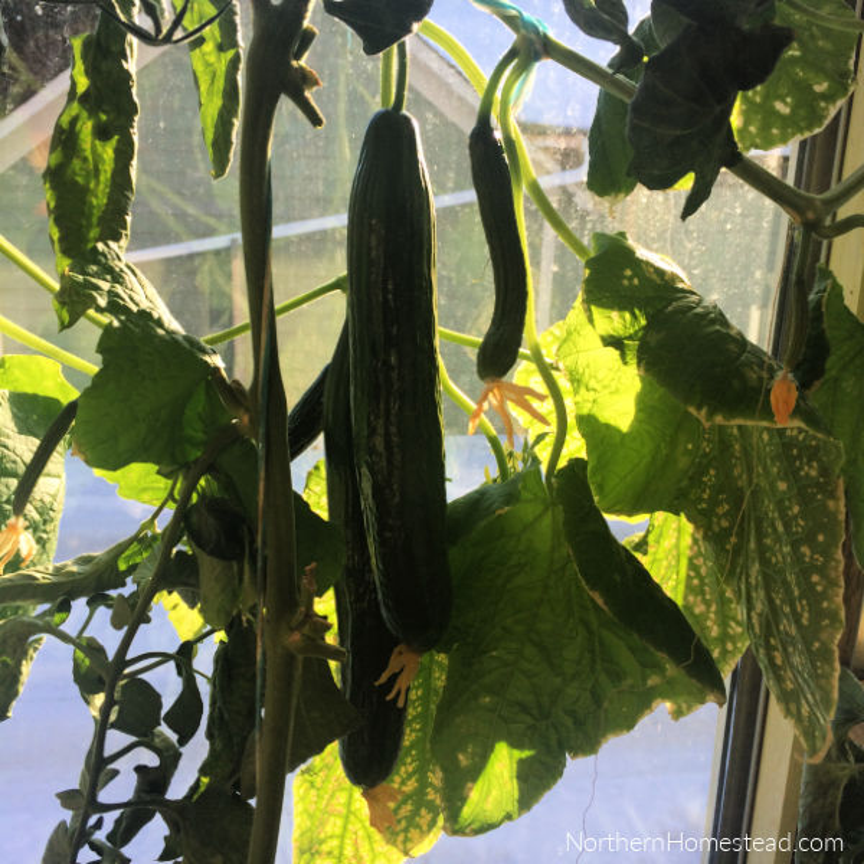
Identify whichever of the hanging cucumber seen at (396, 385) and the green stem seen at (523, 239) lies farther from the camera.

green stem

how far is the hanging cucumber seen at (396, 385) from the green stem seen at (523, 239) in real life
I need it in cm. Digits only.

15.2

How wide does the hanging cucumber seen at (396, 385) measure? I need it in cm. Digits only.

4.2

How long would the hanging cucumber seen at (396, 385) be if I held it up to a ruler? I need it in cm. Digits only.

30.1

